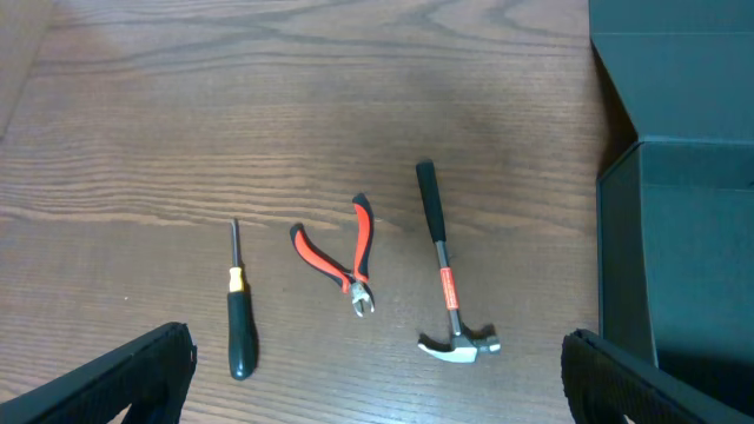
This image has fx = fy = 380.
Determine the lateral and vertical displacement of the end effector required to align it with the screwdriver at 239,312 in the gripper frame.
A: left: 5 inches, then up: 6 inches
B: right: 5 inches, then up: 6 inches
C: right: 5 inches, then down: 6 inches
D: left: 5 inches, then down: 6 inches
D

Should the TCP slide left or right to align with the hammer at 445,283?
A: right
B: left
A

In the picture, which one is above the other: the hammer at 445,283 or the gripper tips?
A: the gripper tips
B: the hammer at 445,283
B

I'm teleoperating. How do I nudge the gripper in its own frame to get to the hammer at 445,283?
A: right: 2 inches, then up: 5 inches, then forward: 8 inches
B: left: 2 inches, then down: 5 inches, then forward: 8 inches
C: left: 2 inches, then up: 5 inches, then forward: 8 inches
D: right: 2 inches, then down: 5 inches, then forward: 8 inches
D

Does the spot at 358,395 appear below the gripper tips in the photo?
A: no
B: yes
B

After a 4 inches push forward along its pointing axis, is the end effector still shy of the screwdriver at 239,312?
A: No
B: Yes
B

